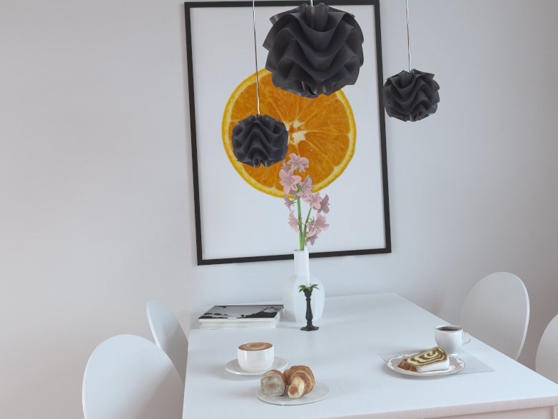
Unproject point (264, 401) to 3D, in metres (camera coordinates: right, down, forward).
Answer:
(-0.03, 0.42, 1.42)

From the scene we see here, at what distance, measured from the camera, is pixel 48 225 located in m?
2.48

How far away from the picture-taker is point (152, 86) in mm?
2505

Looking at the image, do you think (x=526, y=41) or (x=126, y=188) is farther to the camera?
(x=526, y=41)

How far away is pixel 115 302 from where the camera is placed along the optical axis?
252 centimetres

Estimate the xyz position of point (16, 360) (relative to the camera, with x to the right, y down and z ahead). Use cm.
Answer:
(-102, 59, 249)

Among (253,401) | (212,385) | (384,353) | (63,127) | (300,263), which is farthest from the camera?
(63,127)

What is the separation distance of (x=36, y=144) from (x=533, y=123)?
2.06 metres

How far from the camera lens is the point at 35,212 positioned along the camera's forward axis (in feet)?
8.10

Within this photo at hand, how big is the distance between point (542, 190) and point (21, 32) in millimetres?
2242

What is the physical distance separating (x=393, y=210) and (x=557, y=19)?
3.61ft

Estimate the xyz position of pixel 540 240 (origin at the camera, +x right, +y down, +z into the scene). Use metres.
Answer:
(1.13, 0.13, 2.73)

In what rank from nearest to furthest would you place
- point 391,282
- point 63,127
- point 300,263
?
point 300,263, point 63,127, point 391,282

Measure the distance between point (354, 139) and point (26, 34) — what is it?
1364 millimetres

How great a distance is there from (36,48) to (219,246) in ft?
3.47

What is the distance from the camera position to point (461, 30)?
265 cm

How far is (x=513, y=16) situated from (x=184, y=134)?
1.49 meters

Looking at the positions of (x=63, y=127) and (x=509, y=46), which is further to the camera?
(x=509, y=46)

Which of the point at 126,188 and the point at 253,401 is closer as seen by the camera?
the point at 253,401

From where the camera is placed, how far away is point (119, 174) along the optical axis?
2.50 meters

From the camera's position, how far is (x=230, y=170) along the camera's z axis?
255 centimetres

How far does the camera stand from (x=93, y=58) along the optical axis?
97.3 inches

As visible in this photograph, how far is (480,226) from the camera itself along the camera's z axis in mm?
2694
